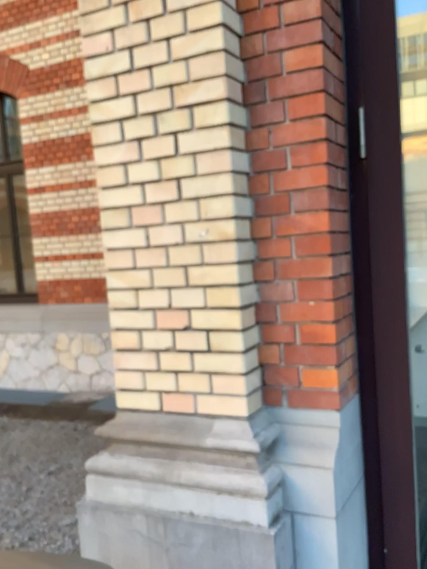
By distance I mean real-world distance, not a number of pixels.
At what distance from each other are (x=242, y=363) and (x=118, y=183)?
0.72 m

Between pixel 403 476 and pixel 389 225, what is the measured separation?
2.82 ft

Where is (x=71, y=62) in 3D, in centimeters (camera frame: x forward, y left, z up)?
(205, 48, 76)

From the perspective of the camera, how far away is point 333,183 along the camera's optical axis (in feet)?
6.21

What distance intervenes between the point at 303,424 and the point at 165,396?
0.47 metres

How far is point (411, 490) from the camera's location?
206 centimetres

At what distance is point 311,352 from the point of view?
1875mm

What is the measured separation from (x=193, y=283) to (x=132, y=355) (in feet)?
1.20

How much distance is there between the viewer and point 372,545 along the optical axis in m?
2.07

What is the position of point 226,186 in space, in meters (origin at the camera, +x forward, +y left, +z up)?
(1.82, -0.04, 0.30)

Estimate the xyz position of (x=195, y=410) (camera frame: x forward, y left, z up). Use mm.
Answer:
(1943, 58, -413)

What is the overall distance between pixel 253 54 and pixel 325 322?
2.86 feet

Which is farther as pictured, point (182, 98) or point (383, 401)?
point (383, 401)

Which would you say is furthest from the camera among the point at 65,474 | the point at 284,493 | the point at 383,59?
the point at 65,474

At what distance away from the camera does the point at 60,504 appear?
397cm

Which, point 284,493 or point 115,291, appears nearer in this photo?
point 284,493

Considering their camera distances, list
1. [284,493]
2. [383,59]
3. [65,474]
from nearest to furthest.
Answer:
[284,493], [383,59], [65,474]

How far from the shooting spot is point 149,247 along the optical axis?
1975 millimetres

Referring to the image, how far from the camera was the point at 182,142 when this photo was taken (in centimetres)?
188

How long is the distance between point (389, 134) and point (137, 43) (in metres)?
0.86

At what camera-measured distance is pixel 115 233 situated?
2032 millimetres

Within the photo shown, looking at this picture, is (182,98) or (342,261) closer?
(182,98)

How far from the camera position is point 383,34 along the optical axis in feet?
6.42
